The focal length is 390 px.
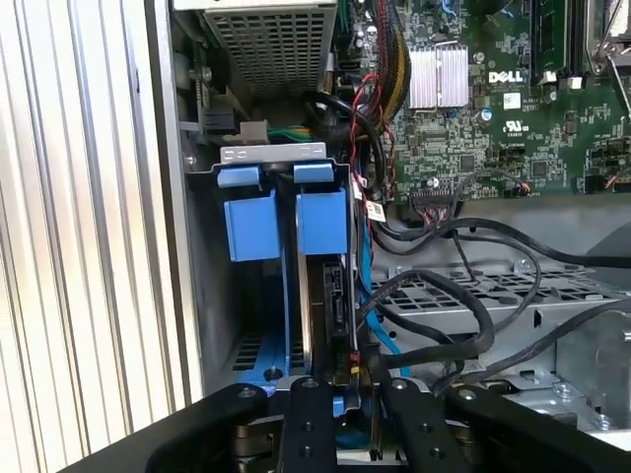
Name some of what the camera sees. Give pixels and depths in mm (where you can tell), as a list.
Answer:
- blue wire (367,266)
- disk (333,296): 174 mm

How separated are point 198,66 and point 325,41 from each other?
61mm

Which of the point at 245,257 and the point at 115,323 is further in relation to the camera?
the point at 115,323

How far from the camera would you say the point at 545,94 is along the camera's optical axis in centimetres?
29.8

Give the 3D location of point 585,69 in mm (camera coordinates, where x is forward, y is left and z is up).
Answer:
(292, -205, 131)

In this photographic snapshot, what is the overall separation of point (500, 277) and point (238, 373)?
0.699ft

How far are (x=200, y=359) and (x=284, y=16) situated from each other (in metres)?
0.14

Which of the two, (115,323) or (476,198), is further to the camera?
(115,323)

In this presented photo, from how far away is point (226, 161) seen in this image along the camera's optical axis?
16.3 centimetres

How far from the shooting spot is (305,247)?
0.545 ft

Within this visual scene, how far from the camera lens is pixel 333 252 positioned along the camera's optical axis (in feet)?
0.55

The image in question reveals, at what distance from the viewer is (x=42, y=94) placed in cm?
30.5

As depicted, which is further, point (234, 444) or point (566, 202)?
point (566, 202)

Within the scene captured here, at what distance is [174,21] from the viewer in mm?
150

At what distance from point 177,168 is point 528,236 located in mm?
282

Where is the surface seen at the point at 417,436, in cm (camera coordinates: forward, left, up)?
(8.1, -2.1, -4.1)

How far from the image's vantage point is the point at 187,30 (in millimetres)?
160

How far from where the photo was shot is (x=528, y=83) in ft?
0.98
